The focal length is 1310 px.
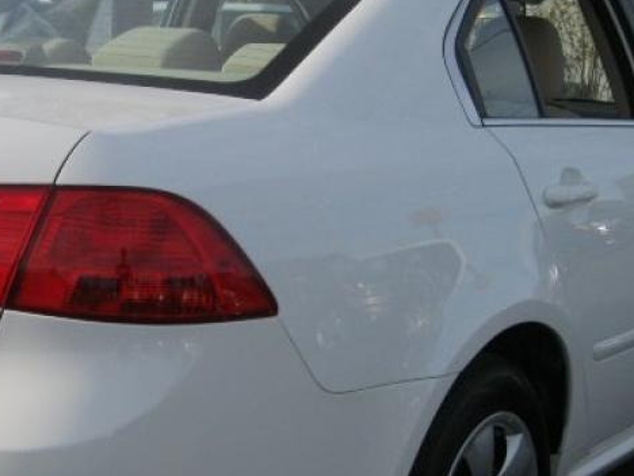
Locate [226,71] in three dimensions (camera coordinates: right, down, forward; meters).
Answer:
(-0.18, -0.33, 2.58)

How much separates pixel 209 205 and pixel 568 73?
1.79 meters

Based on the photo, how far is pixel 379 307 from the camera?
2.34 m

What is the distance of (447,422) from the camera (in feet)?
8.38

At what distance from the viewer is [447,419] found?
256cm

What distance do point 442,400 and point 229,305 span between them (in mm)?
603

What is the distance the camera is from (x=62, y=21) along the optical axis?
2.96 meters

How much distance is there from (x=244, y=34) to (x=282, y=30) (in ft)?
0.38

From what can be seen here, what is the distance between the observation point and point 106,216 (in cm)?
203

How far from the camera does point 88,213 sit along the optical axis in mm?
2029

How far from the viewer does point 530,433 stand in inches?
114

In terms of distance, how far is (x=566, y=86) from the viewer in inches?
141

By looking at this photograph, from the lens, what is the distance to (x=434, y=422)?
2.53 meters

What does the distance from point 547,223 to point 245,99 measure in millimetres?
830

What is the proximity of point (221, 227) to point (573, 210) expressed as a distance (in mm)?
1158

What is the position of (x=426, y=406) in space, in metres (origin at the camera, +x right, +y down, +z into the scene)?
(0.20, 0.31, 2.44)

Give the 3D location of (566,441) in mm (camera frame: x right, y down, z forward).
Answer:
(585, 479, 3131)
